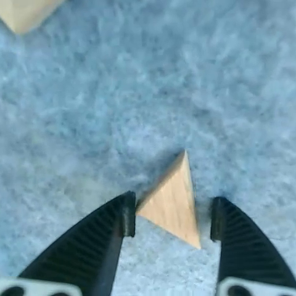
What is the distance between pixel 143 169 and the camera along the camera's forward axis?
10.5 centimetres

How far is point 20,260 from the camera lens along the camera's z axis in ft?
0.50

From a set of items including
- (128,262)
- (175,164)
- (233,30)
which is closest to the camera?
(233,30)

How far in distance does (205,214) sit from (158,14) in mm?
76

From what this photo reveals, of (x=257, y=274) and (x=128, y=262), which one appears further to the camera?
(x=128, y=262)

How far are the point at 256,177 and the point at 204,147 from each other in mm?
21

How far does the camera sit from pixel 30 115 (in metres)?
0.10

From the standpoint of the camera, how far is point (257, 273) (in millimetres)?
81

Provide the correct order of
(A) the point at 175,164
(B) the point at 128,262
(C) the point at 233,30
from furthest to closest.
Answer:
(B) the point at 128,262
(A) the point at 175,164
(C) the point at 233,30

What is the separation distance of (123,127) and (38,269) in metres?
0.05

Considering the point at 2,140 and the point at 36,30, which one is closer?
the point at 36,30

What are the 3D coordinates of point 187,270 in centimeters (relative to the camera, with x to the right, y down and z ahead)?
(1.9, 6.0, 13.5)

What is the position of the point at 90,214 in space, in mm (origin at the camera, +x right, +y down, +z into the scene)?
(-21, 25, 104)

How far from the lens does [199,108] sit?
0.09 m

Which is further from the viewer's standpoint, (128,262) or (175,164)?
(128,262)

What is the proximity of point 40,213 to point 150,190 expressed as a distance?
5.6 cm

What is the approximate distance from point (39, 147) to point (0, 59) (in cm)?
3.4

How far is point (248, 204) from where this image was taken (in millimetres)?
104

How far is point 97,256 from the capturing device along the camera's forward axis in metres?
0.09

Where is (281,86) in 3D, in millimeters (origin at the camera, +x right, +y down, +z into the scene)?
(39, -18, 80)

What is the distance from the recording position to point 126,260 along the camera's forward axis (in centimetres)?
13.8

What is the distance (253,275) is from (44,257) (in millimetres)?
62

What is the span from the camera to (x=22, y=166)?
0.12 meters
